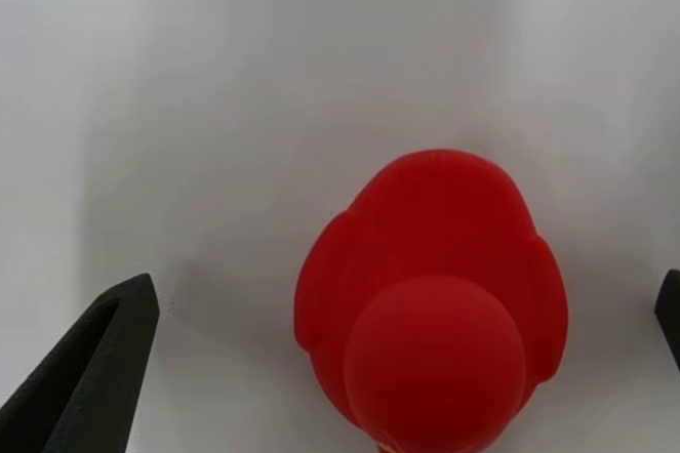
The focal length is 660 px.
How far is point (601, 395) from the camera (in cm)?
13.1
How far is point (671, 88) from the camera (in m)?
0.131
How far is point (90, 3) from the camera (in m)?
0.132
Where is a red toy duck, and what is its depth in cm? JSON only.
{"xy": [430, 289], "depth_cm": 9.8}
